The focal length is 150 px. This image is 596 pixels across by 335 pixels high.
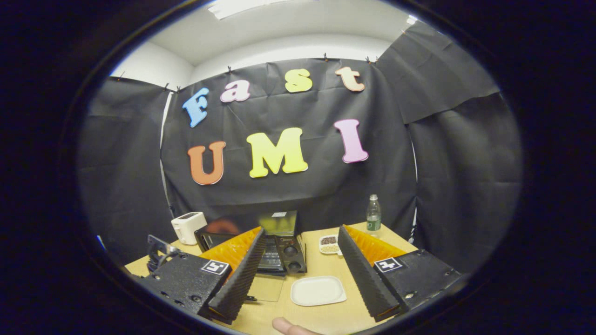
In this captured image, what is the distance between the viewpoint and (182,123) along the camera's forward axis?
0.842 m

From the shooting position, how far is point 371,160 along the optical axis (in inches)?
33.70

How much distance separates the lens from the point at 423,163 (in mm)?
712

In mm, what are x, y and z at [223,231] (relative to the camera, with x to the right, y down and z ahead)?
(-234, 216, 380)

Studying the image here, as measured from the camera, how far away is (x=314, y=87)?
0.894m

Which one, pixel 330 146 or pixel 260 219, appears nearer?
pixel 260 219

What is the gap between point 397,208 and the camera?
2.715 feet

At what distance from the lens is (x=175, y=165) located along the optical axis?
0.831 metres

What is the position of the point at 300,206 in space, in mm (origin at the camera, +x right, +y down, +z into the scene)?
(2, 239, 849)

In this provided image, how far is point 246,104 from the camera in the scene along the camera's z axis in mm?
878

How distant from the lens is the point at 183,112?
843mm

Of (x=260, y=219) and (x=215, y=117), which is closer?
(x=260, y=219)

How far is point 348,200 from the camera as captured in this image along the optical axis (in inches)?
33.36

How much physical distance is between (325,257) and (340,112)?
91.7 centimetres

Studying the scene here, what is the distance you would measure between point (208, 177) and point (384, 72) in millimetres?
1636

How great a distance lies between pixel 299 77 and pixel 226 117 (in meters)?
0.623

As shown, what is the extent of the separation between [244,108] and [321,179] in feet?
2.407

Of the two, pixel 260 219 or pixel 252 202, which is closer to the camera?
pixel 260 219

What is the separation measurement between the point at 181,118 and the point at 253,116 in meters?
0.655

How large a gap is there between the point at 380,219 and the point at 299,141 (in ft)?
2.150

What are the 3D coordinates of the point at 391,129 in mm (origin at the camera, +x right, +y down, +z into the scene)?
(633, -322, 853)
